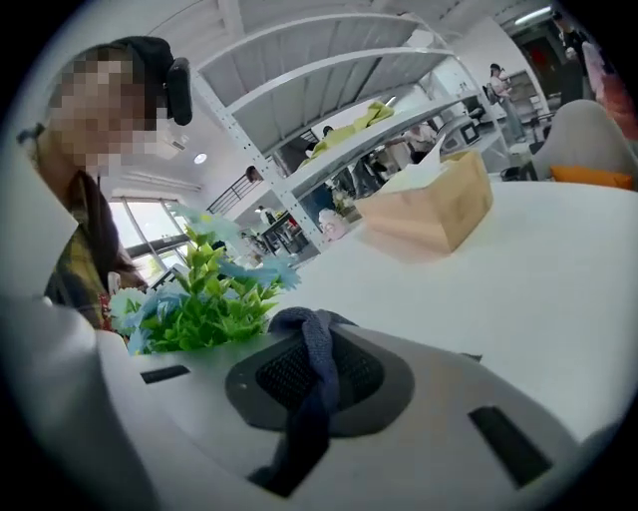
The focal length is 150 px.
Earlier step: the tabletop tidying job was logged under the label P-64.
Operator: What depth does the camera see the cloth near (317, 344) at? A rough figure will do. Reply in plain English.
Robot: The distance between the lens and the cloth near (317, 344) is 8 cm.
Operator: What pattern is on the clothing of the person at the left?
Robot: It has a plaid pattern.
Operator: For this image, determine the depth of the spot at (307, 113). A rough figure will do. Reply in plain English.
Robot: From the viewpoint of this photo, the spot at (307, 113) is 84 cm away.
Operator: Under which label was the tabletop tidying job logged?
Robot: P-64
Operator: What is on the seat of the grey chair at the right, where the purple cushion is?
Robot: The cushion is orange, not purple.
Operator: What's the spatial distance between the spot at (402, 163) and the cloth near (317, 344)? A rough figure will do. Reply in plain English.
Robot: Straight-line distance, the spot at (402, 163) to the cloth near (317, 344): 404 cm.
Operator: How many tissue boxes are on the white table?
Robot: There is one tissue box on the table.
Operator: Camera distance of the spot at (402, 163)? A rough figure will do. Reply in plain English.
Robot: The scene depth at the spot at (402, 163) is 299 cm.
